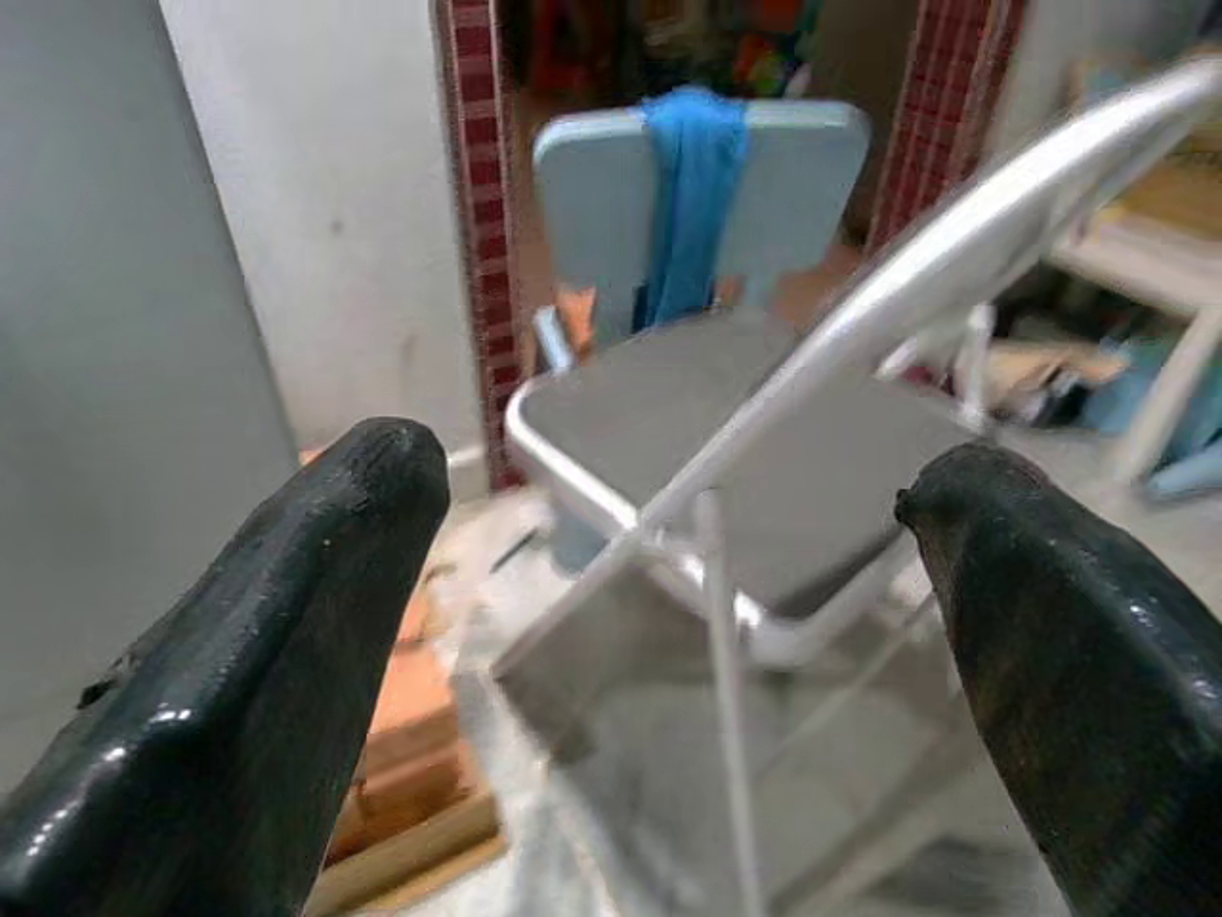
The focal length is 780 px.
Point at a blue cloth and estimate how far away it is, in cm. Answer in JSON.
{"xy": [692, 161], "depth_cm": 80.1}
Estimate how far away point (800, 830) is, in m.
0.844
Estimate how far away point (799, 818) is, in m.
0.853
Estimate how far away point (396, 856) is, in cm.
79.1
